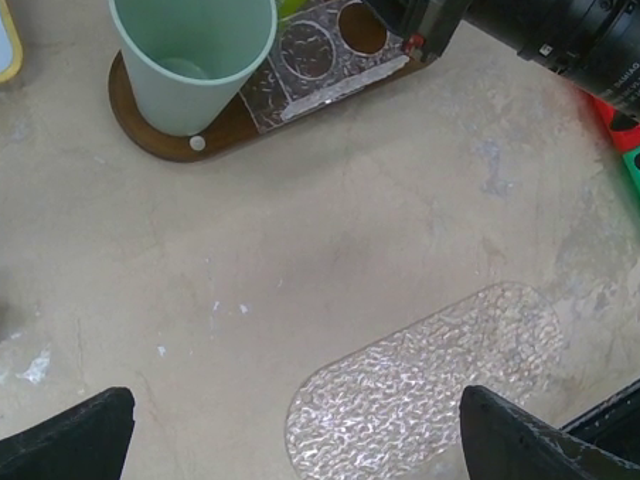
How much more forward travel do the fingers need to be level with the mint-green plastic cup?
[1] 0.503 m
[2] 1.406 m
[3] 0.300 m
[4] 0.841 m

3

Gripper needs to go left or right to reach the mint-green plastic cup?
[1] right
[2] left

2

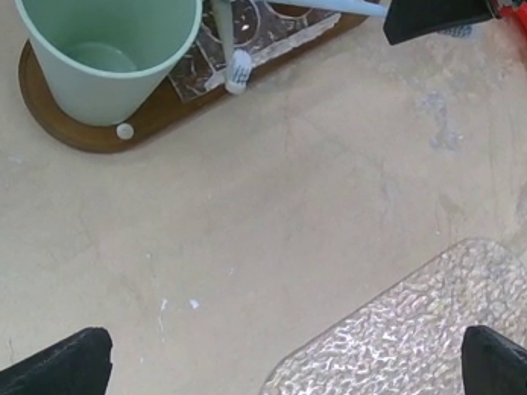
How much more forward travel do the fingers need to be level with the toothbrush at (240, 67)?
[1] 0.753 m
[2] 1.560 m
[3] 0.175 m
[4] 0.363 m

3

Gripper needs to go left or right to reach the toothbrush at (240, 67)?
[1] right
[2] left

2

